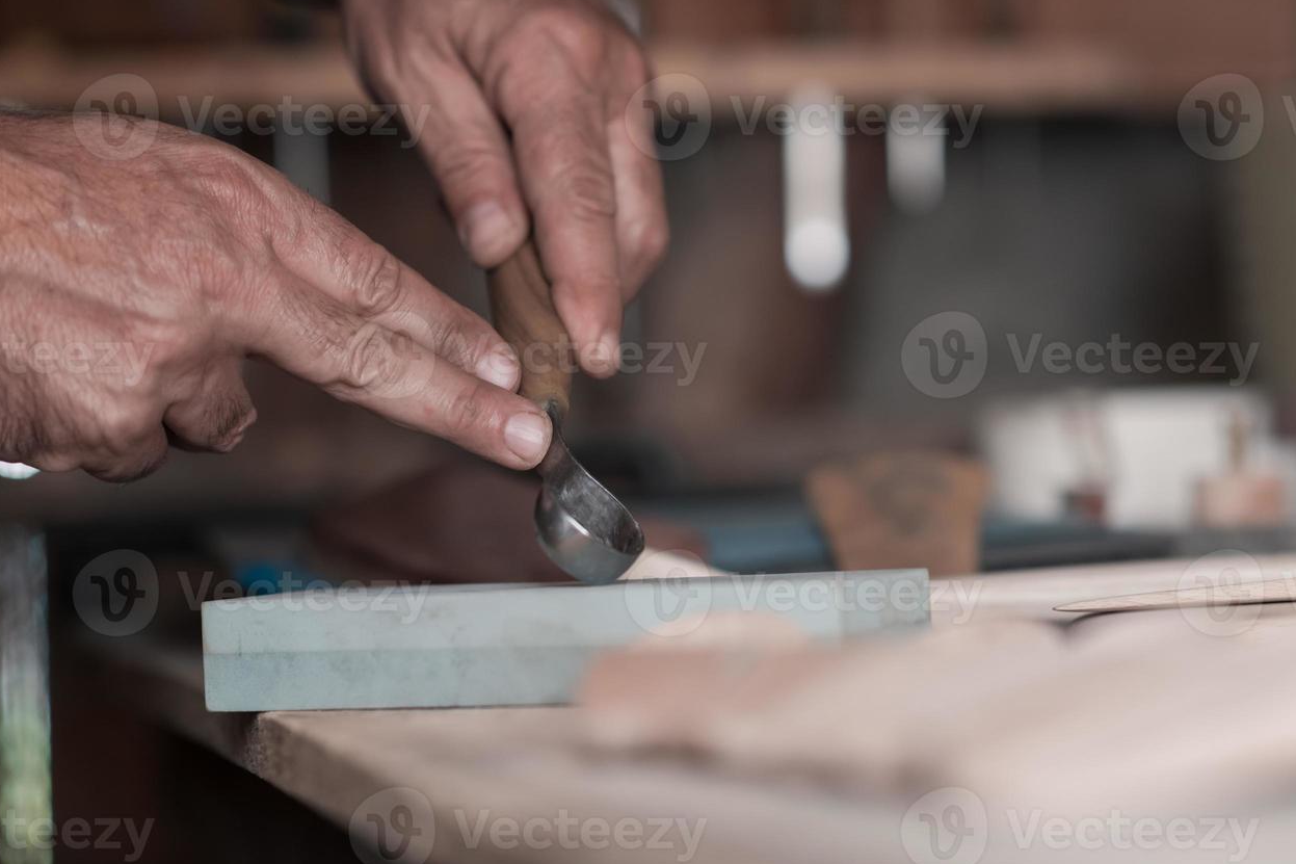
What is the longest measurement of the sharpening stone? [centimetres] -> 18.5
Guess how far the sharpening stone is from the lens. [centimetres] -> 59.8
